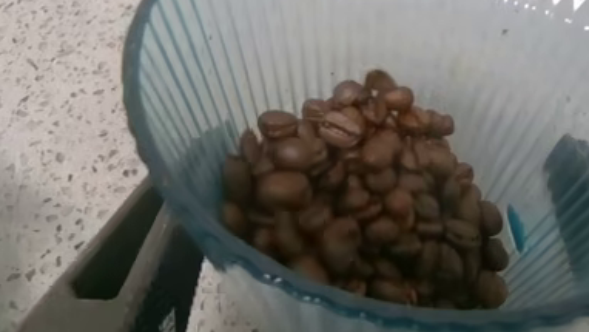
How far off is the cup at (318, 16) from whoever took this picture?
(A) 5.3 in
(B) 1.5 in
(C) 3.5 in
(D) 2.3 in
A
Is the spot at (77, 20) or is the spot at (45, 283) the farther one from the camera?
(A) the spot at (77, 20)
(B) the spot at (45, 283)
A
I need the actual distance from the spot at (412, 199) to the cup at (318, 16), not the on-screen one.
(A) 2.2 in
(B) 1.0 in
A
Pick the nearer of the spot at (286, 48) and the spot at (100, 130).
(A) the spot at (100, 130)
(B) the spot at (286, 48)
B
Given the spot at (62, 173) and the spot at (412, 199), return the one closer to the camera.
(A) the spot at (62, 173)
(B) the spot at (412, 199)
B
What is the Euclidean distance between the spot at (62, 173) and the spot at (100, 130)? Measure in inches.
0.9 in
